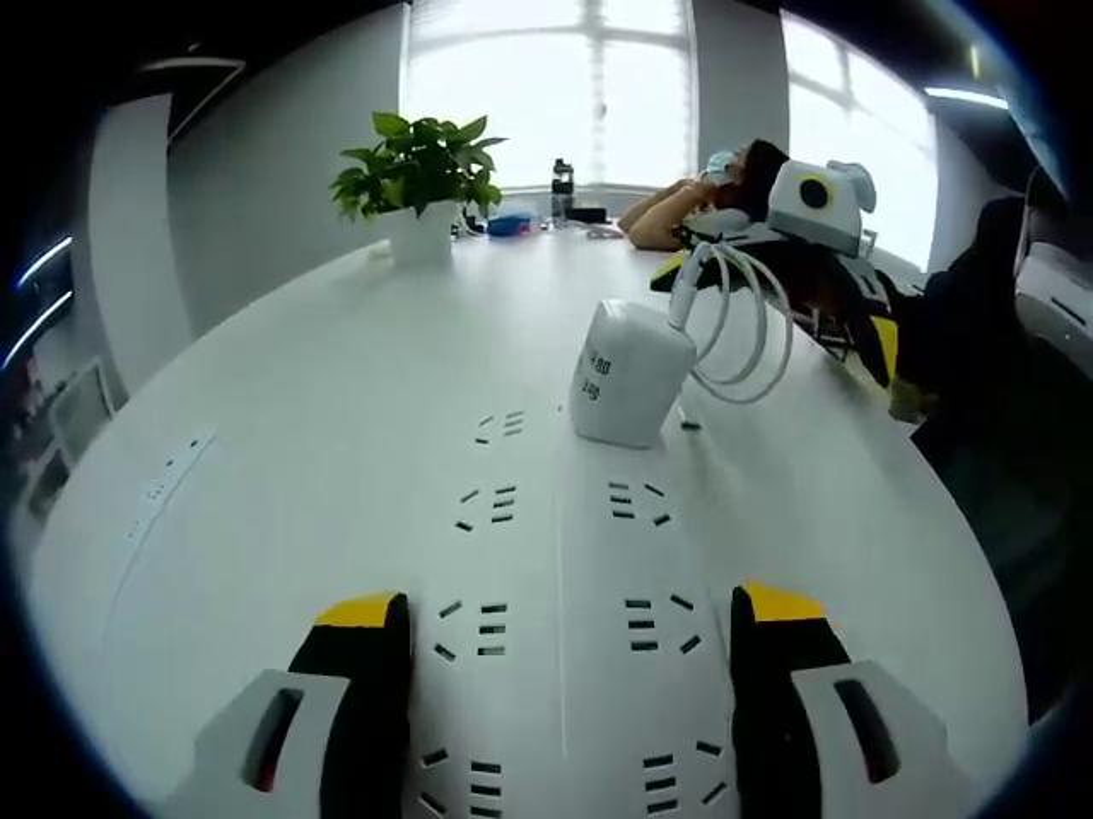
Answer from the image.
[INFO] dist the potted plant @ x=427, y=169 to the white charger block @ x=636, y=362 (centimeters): 67.4
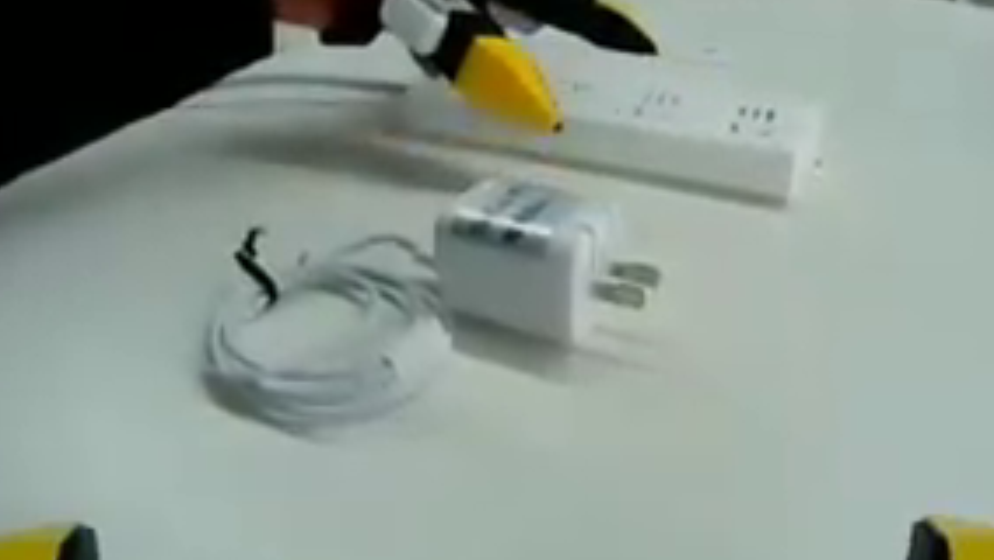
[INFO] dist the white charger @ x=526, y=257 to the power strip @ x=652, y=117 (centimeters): 14.6
